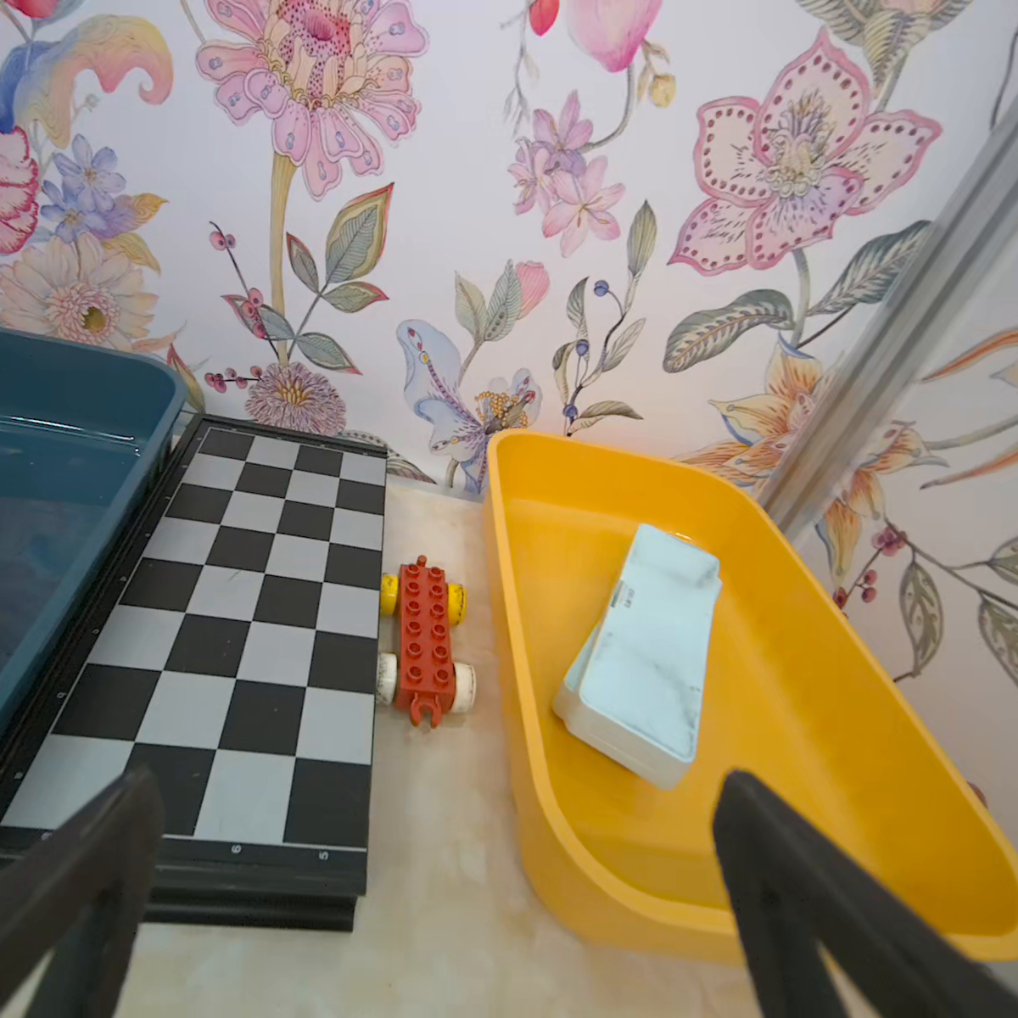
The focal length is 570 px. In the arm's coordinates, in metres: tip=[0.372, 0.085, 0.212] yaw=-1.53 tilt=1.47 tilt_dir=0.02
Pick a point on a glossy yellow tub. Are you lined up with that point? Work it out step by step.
Glossy yellow tub: pixel (834, 706)
Spot straight below the gripper: below the image
Gap right in the image ≈ 0.303 m
Gap up in the image ≈ 0.197 m
Image right, in the arm's axes = (cos(yaw), sin(yaw)) = (cos(-1.53), sin(-1.53)) = (0.041, -0.999)
Image up, in the arm's axes = (-sin(yaw), cos(yaw)) = (0.999, 0.041)
Move = gap right × image right + gap up × image up = 0.303 × (0.041, -0.999) + 0.197 × (0.999, 0.041) = (0.209, -0.295) m
Target = tip + move = (0.372, 0.085) + (0.209, -0.295) = (0.581, -0.210) m
Distance to move = √(0.209² + (-0.295)²) = 0.362 m
Lined up (within 0.02 m)? 0.362 ≥ 0.02, so no
